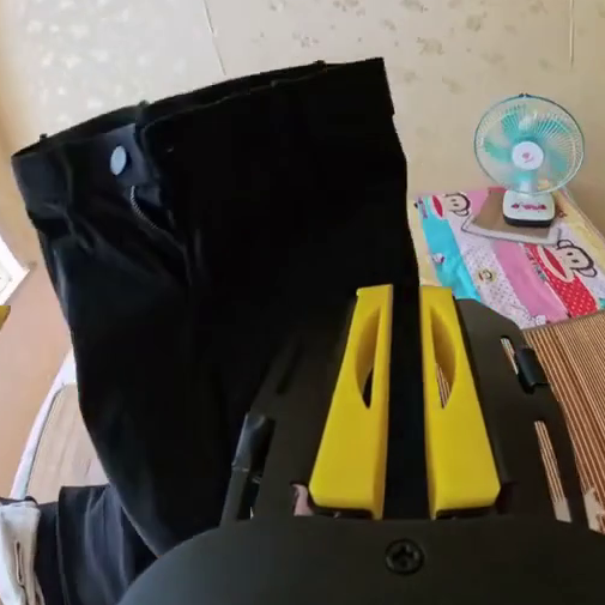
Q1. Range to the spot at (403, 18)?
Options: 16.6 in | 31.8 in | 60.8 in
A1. 31.8 in

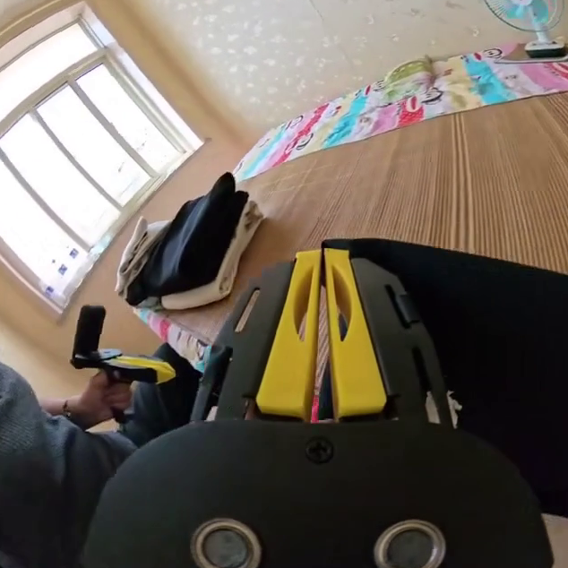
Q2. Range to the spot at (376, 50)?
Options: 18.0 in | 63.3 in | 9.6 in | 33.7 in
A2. 33.7 in

